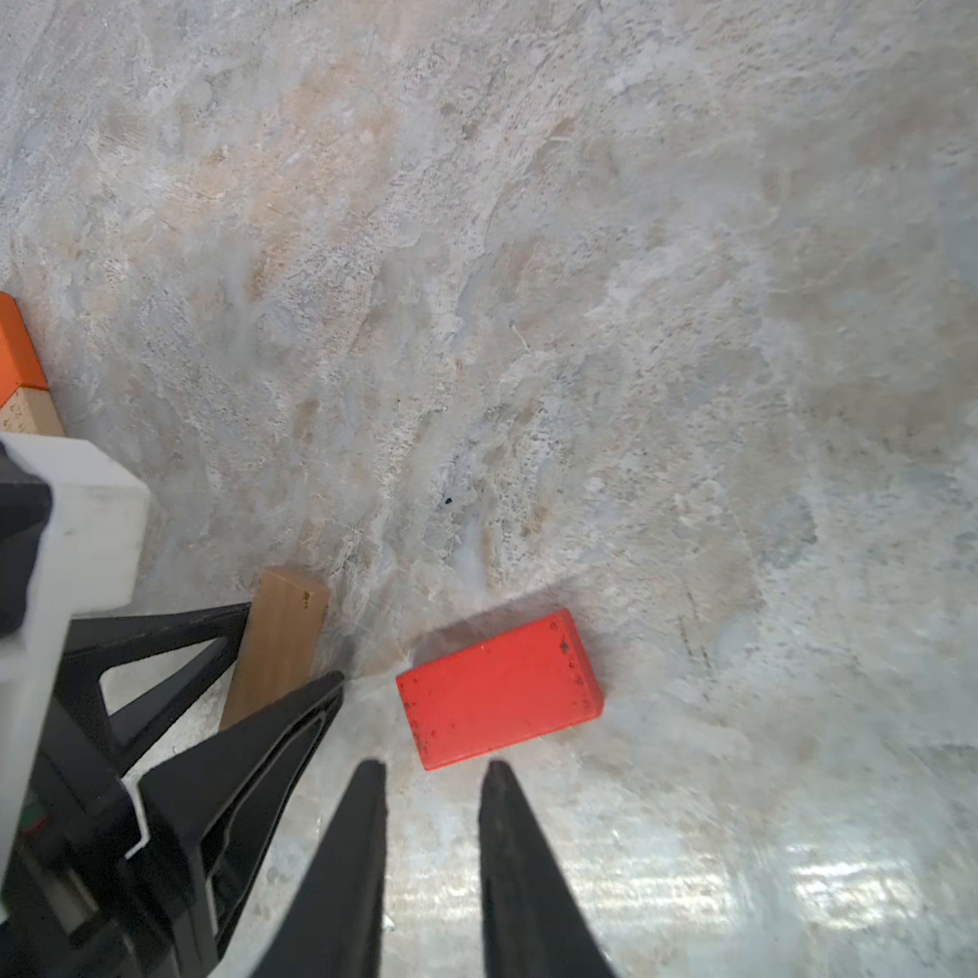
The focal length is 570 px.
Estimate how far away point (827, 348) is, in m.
0.17
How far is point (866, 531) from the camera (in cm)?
15.9
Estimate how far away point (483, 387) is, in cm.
20.5
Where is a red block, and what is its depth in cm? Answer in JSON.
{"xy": [516, 688], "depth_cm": 17.8}
